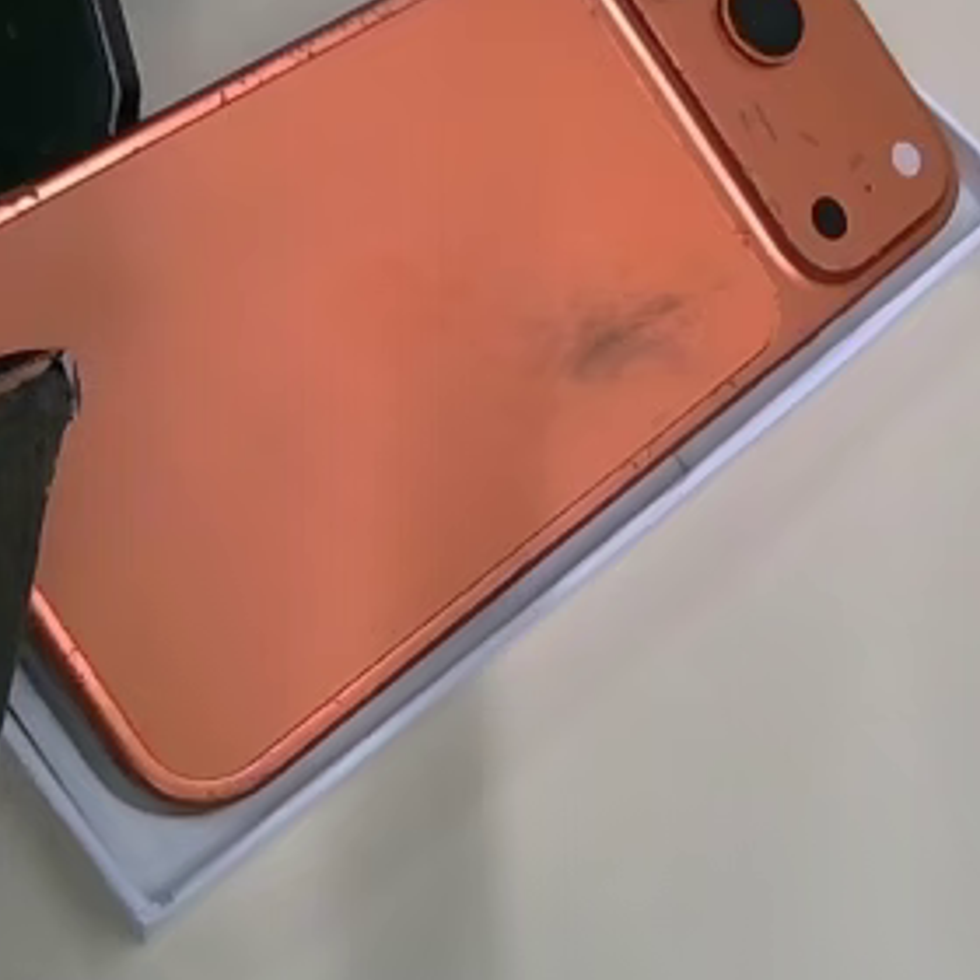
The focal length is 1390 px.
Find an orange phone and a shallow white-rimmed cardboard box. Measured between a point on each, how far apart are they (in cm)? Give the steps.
Orange phone: at (425, 281), depth ≈ 18.7 cm
Shallow white-rimmed cardboard box: at (159, 859), depth ≈ 17.5 cm
Offset in the image plane ≈ 8.1 cm
Depth offset = 18.7 - 17.5 = 1.2 cm
Distance = √(offset in the image plane² + depth offset²) = √(8.1² + 1.2²) = 8.2 cm
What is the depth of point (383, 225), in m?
0.19
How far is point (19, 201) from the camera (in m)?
0.17
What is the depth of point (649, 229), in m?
0.20
